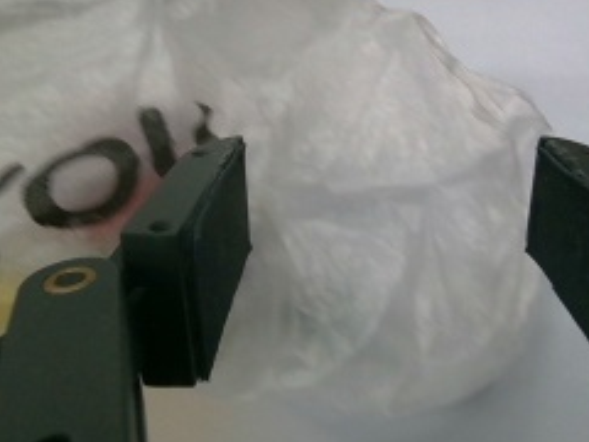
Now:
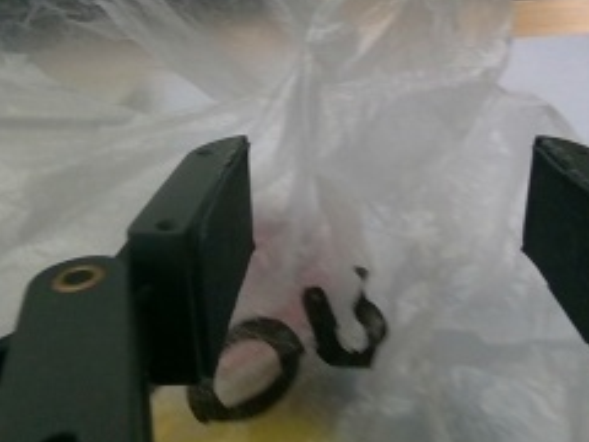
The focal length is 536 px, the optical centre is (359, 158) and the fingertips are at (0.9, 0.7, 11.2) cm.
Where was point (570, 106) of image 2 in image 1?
[460, 44]
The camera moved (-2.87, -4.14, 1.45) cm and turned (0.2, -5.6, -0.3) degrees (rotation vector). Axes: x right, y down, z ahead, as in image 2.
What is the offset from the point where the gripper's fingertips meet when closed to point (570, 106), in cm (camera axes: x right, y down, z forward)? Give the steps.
In image 1: (460, 44)
Lens distortion: small
Corrected for the turn = (460, 44) rotated by (-0.2, 5.6, 0.3) degrees = (516, 44)
Shift in y = 44 - 106 = -62 px
Pixels from centre = 44 - 158 = -114 px
Depth = (focal length * move down - pixels from centre * move ahead) / shift = (536 * (-4.14) - (-114) * 1.45) / (-62) = (-2219.04 - (-165.3)) / (-62) = -2053.74 / (-62) = 33.1 cm
Right of the camera = (x - centre x) * depth / focal length = (570 - 359) * 33.1 / 536 = 13.0 cm
Down from the camera = (y - centre y) * depth / focal length = (106 - 158) * 33.1 / 536 = -3.2 cm
From the fingertips = (right, down, depth) - fingertips = (13.0, -3.2, 33.1) - (0.9, 0.7, 11.2) = (12.1, -3.9, 21.9) cm
Between the fingers? no
